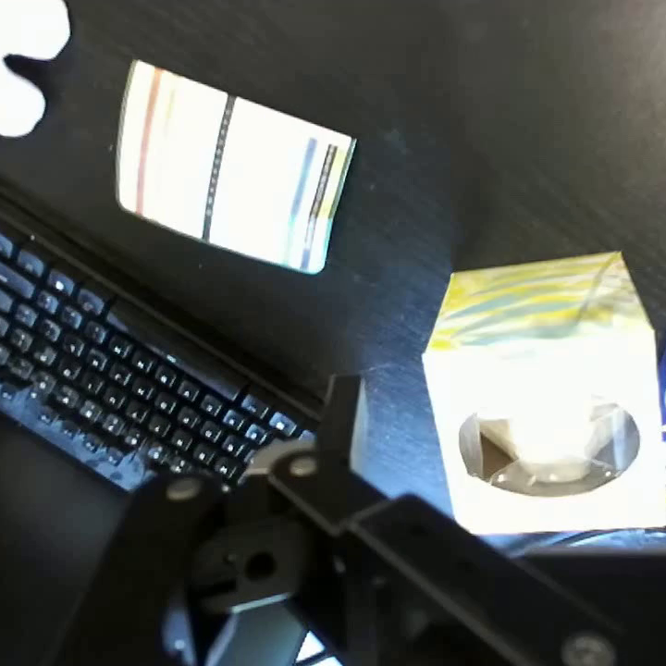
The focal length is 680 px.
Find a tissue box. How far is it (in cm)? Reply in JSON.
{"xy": [542, 380], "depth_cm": 32.9}
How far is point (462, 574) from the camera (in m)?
0.083
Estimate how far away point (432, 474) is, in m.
0.525
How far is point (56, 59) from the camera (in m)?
0.441
